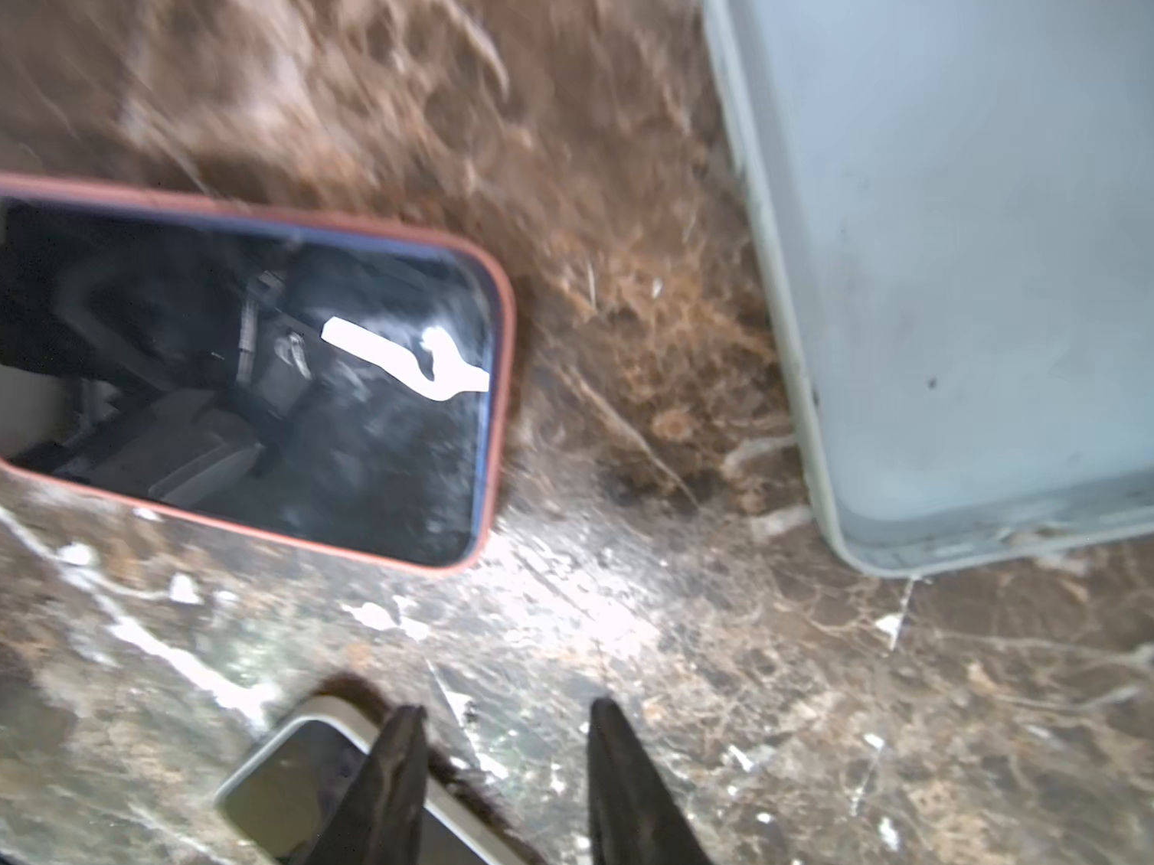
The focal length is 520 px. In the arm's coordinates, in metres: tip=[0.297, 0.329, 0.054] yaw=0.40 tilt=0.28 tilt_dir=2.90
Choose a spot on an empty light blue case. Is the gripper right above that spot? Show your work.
Empty light blue case: at (964, 259)
Where the gripper would land: (537, 592)
Error right in the image ≈ 0.077 m
Error up in the image ≈ 0.078 m
Image right, in the arm's axes = (cos(yaw), sin(yaw)) = (cos(0.40), sin(0.40)) = (0.921, 0.389)
Image up, in the arm's axes = (-sin(yaw), cos(yaw)) = (-0.389, 0.921)
Move = error right × image right + error up × image up = 0.077 × (0.921, 0.389) + 0.078 × (-0.389, 0.921) = (0.041, 0.102) m
Target = tip + move = (0.297, 0.329) + (0.041, 0.102) = (0.338, 0.431) m
Distance to move = √(0.041² + 0.102²) = 0.110 m
Lined up (within 0.02 m)? 0.110 ≥ 0.02, so no
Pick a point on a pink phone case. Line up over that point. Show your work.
Pink phone case: at (217, 381)
Where the gripper would land: (537, 592)
Error right in the image ≈ -0.077 m
Error up in the image ≈ 0.052 m
Image right, in the arm's axes = (cos(yaw), sin(yaw)) = (cos(0.40), sin(0.40)) = (0.921, 0.389)
Image up, in the arm's axes = (-sin(yaw), cos(yaw)) = (-0.389, 0.921)
Move = error right × image right + error up × image up = -0.077 × (0.921, 0.389) + 0.052 × (-0.389, 0.921) = (-0.091, 0.018) m
Target = tip + move = (0.297, 0.329) + (-0.091, 0.018) = (0.206, 0.347) m
Distance to move = √((-0.091)² + 0.018²) = 0.093 m
Lined up to begin with (within 0.02 m)? 0.093 ≥ 0.02, so no
